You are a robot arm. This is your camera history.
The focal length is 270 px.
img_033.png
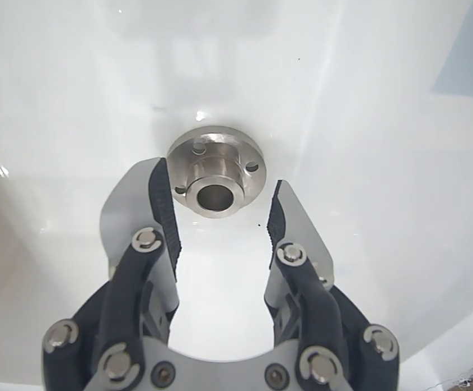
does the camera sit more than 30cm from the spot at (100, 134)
no
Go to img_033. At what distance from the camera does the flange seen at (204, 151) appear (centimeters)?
about 13.1cm
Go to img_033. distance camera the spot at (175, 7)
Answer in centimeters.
about 9.8cm
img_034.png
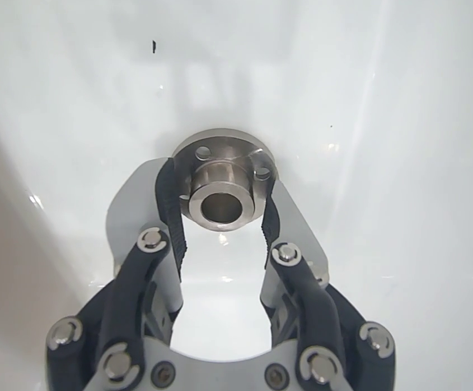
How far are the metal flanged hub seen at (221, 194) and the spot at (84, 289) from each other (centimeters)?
about 14.2cm
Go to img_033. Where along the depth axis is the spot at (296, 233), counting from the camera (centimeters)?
about 10.0cm
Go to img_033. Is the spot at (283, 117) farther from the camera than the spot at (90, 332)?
yes
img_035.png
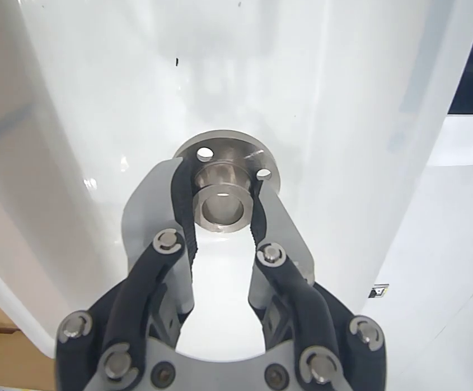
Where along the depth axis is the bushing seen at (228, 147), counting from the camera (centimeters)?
about 12.5cm
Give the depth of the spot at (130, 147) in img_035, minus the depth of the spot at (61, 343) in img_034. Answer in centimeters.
11.9cm
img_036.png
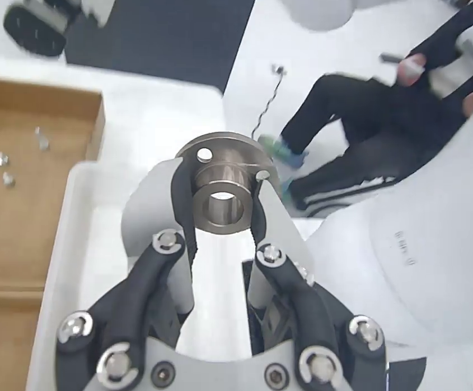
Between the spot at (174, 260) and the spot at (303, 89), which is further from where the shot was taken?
the spot at (303, 89)
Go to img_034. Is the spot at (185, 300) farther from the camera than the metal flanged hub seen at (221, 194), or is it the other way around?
the spot at (185, 300)
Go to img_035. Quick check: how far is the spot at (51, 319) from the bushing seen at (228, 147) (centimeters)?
about 16.7cm
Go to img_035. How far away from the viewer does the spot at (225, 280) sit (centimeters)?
about 28.1cm
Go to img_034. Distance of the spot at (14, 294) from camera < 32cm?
yes
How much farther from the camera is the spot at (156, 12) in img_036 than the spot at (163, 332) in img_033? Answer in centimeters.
89.9cm
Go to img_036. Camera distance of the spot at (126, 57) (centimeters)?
about 113.4cm
